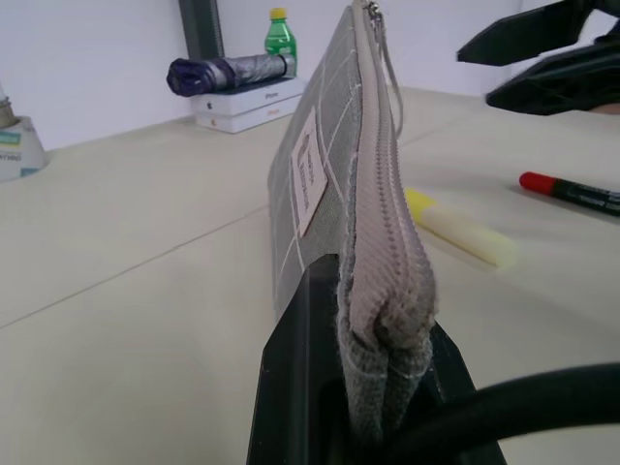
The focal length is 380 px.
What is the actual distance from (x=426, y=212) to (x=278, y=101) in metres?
0.379

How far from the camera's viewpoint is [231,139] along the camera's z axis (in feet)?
1.783

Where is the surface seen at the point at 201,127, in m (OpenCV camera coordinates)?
(-0.171, -0.169, 0.604)

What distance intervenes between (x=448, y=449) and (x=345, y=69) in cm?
12.0

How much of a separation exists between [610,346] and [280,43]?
25.87 inches

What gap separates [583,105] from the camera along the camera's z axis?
0.185 meters

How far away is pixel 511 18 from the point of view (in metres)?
0.234

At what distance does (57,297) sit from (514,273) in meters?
0.315

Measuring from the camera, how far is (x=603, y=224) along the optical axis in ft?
1.023

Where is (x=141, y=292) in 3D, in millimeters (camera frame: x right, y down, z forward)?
(-115, 40, 263)

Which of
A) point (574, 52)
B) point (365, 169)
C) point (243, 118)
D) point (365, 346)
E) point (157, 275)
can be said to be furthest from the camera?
point (243, 118)

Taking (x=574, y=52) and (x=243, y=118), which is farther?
(x=243, y=118)

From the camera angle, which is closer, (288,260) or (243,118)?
(288,260)

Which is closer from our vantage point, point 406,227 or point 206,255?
point 406,227

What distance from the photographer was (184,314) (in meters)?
0.241

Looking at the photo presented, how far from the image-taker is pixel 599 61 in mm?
171

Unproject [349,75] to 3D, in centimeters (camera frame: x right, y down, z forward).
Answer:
(1.3, -5.4, 12.8)

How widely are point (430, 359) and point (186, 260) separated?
0.255m

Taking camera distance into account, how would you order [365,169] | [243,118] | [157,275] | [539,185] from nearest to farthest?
[365,169]
[157,275]
[539,185]
[243,118]

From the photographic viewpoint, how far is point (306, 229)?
5.22 inches

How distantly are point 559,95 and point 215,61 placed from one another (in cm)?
48.7

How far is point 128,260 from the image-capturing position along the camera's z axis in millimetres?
295

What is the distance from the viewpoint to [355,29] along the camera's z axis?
0.447 ft
